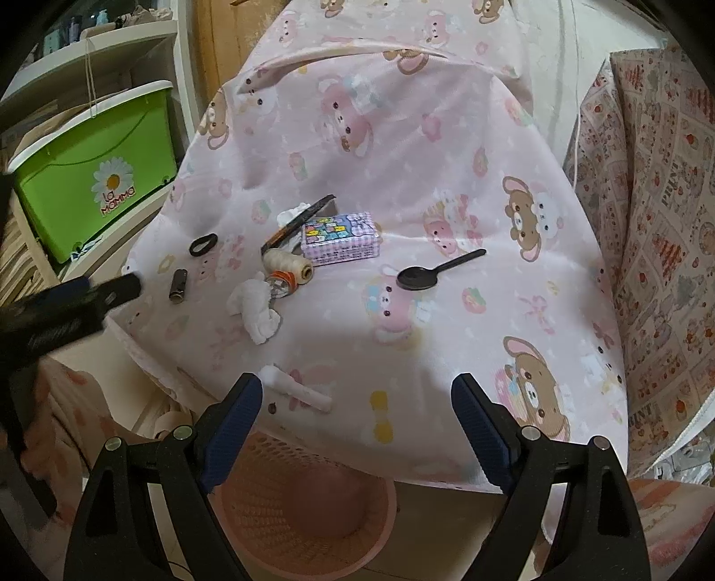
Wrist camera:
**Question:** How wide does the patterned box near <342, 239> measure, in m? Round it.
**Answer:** 0.07 meters

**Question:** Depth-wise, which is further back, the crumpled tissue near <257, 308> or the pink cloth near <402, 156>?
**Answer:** the pink cloth

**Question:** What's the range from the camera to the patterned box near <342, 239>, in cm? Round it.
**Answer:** 25 centimeters

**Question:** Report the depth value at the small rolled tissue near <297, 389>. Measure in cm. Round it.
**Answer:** 17 centimeters

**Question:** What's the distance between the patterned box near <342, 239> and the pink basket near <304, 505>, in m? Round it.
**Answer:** 0.51 meters

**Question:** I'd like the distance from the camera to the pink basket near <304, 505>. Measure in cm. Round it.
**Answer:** 43 centimeters

